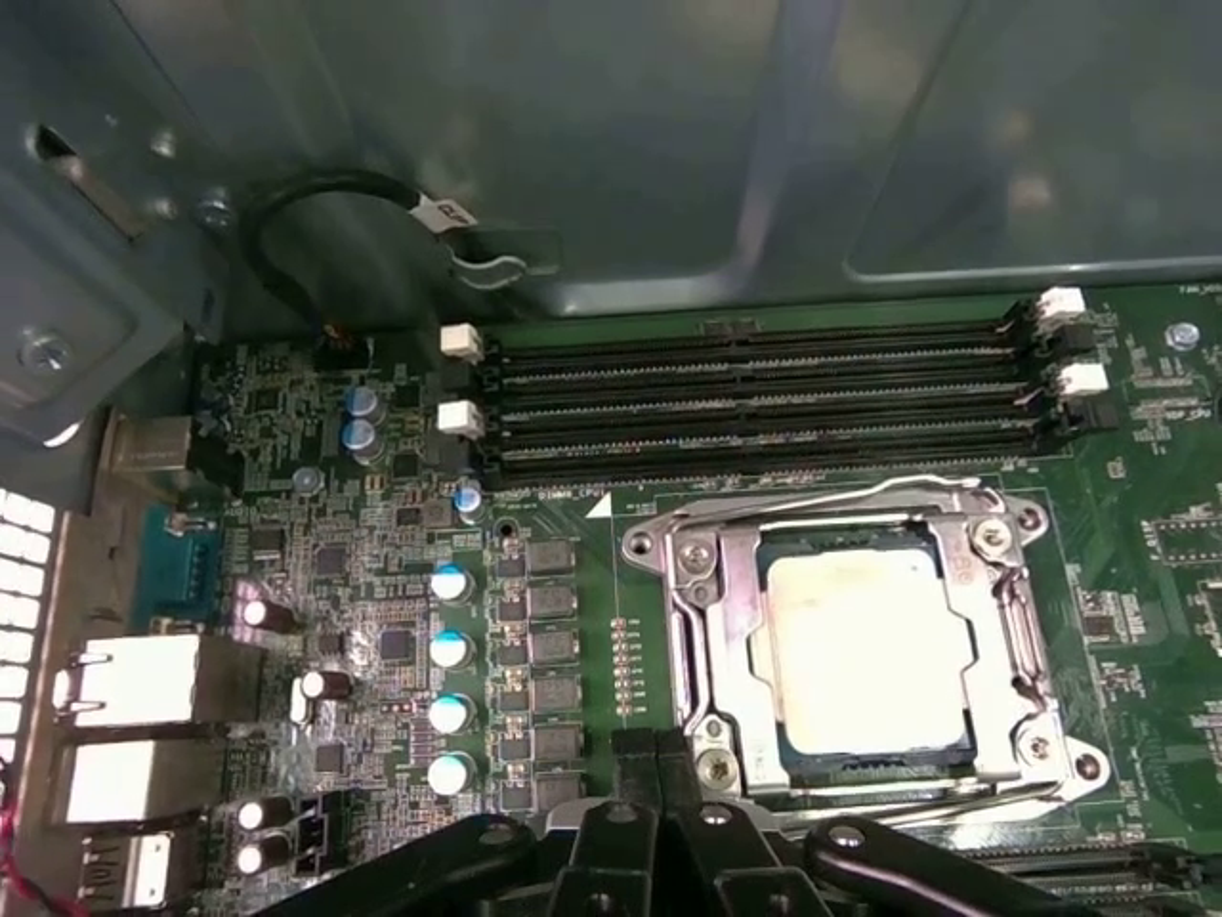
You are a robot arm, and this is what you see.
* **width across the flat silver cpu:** 4.4 cm
